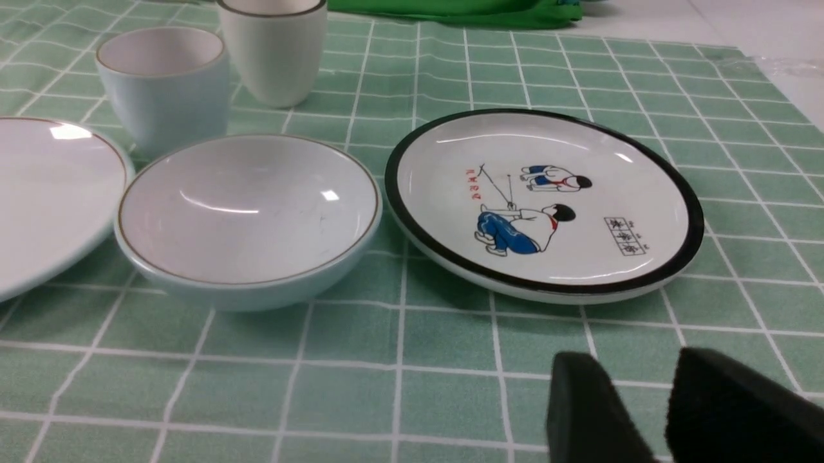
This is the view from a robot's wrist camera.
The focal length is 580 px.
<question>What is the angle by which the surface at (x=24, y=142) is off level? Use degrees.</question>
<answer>30</answer>
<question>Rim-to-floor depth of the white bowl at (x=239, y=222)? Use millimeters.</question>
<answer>43</answer>
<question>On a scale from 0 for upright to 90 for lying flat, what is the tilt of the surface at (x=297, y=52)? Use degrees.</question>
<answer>13</answer>
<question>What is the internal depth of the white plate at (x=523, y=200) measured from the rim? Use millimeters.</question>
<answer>17</answer>
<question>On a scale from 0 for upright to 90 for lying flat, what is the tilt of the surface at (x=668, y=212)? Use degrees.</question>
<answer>58</answer>
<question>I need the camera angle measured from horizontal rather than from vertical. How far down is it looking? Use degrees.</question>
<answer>40</answer>
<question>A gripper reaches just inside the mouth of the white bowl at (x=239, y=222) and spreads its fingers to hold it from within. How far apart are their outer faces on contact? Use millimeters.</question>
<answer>126</answer>
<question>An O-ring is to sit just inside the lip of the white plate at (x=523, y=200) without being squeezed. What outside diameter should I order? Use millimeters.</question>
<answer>182</answer>
